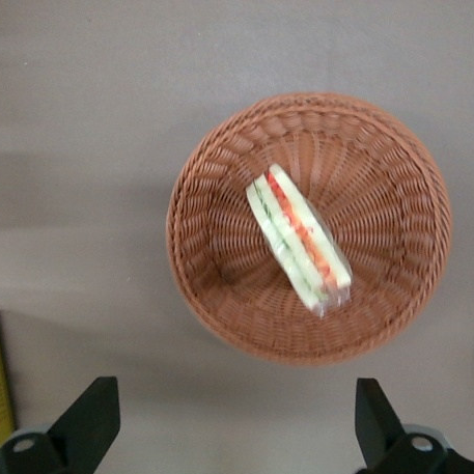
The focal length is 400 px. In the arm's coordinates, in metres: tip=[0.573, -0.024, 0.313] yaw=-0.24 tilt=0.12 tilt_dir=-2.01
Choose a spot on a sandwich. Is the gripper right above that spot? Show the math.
Sandwich: pixel (300, 244)
Going straight down, the gripper lands at: (262, 238)
Gap right in the picture ≈ 0.036 m
Gap up in the picture ≈ 0.000 m
Picture right, in the arm's axes = (cos(yaw), sin(yaw)) = (cos(-0.24), sin(-0.24)) = (0.971, -0.238)
Picture up, in the arm's axes = (-sin(yaw), cos(yaw)) = (0.238, 0.971)
Move = gap right × picture right + gap up × picture up = 0.036 × (0.971, -0.238) + 0.000 × (0.238, 0.971) = (0.035, -0.009) m
Goal = tip + move = (0.573, -0.024) + (0.035, -0.009) = (0.608, -0.033) m
Length of the move = √(0.035² + (-0.009)²) = 0.036 m
Lined up (within 0.02 m)? 0.036 ≥ 0.02, so no
